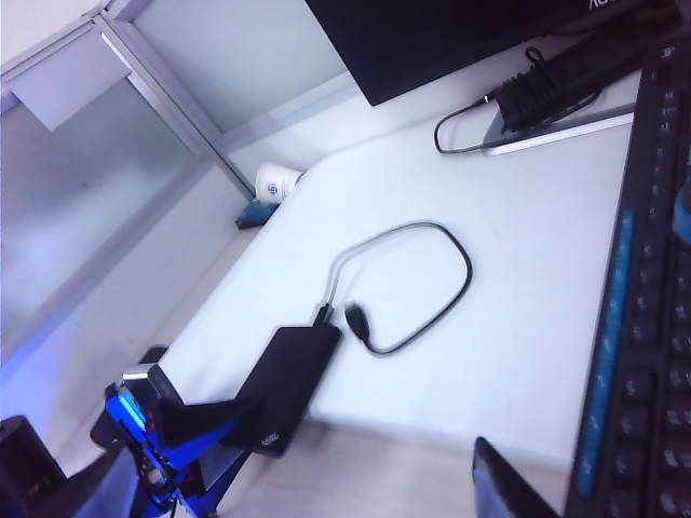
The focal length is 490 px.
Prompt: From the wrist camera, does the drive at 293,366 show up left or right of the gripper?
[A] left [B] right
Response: [A] left

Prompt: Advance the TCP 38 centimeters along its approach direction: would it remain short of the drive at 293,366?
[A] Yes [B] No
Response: [B] No

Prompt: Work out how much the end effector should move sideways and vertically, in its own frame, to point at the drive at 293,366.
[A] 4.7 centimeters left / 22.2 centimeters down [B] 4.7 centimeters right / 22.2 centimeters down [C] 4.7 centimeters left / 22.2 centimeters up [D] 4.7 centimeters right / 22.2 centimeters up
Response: [A] 4.7 centimeters left / 22.2 centimeters down

